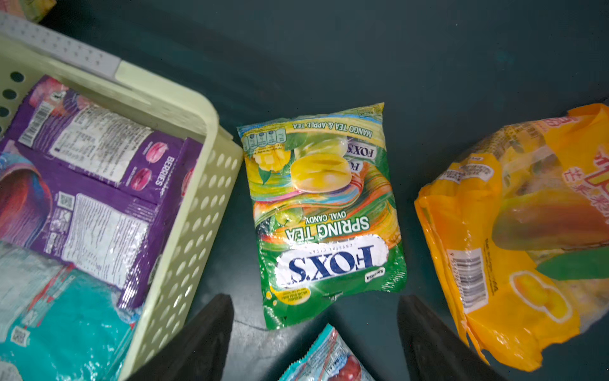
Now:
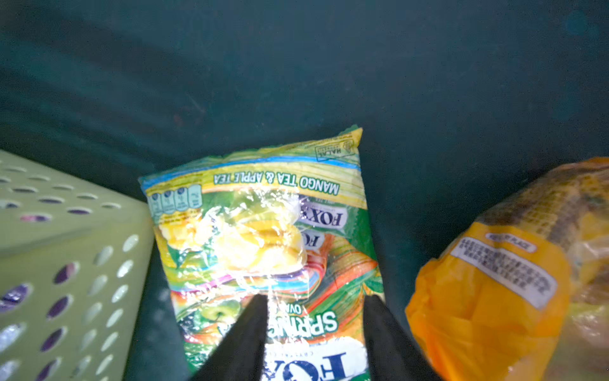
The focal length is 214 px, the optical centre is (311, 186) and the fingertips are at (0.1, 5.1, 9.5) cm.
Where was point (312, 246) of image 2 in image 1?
[355, 170]
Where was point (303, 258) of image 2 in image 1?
[349, 178]
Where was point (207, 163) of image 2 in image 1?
[283, 120]
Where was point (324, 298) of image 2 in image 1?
[361, 207]
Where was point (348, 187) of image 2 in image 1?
[377, 134]
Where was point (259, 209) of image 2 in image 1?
[322, 145]
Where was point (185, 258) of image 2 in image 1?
[269, 177]
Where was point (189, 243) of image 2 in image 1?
[274, 167]
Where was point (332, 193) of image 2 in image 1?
[368, 136]
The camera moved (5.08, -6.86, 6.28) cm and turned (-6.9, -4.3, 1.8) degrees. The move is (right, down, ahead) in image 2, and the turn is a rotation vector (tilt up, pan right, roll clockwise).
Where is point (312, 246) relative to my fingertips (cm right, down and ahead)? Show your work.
In image 1: (355, 170)
Lens distortion: small
With the camera's turn undone = (355, 170) rotated by (6.9, 4.3, -1.8) degrees = (372, 141)
Parallax in y = 141 − 246 = -105 px
Pixels from centre = 141 − 186 = -45 px
Depth = (focal length × move down − pixels from centre × move ahead) / parallax = (214 × (-6.86) − (-45) × 6.28) / (-105) = (-1468.04 − (-282.6)) / (-105) = -1185.44 / (-105) = 11.3 cm
Right of the camera ≈ 0.1 cm
Down from the camera ≈ 3.0 cm
Offset = (right, down, depth) − fingertips = (0.1, 3.0, 11.3) − (0.1, 5.1, 9.5) = (0.0, -2.1, 1.8) cm
Between the fingers? no
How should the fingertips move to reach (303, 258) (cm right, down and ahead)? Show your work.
In image 1: (349, 178)
Lens distortion: small
With the camera's turn undone = (349, 178) rotated by (6.9, 4.3, -1.8) degrees = (366, 150)
Parallax in y = 150 − 258 = -108 px
Pixels from centre = 150 − 186 = -36 px
Depth = (focal length × move down − pixels from centre × move ahead) / parallax = (214 × (-6.86) − (-36) × 6.28) / (-108) = (-1468.04 − (-226.08)) / (-108) = -1241.96 / (-108) = 11.5 cm
Right of the camera ≈ -0.4 cm
Down from the camera ≈ 3.6 cm
Offset = (right, down, depth) − fingertips = (-0.4, 3.6, 11.5) − (0.1, 5.1, 9.5) = (-0.5, -1.5, 2.0) cm
Between the fingers? no
